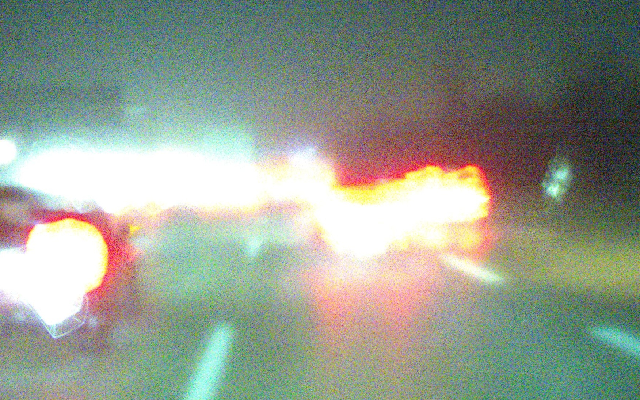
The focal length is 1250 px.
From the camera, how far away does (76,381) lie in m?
8.97

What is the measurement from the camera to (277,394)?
8.81 metres

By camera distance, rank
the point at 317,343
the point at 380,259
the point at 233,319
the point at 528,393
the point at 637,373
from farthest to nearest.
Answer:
1. the point at 380,259
2. the point at 233,319
3. the point at 317,343
4. the point at 637,373
5. the point at 528,393

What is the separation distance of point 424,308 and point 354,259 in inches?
219

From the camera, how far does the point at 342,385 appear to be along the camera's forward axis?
9225 millimetres

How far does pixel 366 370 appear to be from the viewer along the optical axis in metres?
10.0

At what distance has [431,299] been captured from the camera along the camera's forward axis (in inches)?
601

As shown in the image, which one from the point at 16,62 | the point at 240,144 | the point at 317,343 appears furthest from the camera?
the point at 240,144

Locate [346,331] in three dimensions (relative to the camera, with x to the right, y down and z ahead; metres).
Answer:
(0.27, 1.31, 12.55)

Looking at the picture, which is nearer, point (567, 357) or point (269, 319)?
point (567, 357)

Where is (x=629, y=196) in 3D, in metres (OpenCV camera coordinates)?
(11.97, -0.14, 48.24)

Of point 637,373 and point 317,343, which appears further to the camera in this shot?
point 317,343

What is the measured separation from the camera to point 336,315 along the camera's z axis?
13812mm

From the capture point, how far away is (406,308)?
14.8m

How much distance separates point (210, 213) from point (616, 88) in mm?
23016

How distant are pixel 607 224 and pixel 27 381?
41.6m

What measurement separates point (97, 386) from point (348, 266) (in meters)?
11.5

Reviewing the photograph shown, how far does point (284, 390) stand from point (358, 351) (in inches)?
80.5

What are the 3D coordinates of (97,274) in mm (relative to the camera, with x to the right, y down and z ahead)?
(-1581, 523, 8907)

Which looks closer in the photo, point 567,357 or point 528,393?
point 528,393

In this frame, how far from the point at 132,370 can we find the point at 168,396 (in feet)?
3.93

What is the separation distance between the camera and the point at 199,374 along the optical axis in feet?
31.7

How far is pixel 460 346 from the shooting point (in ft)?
37.1
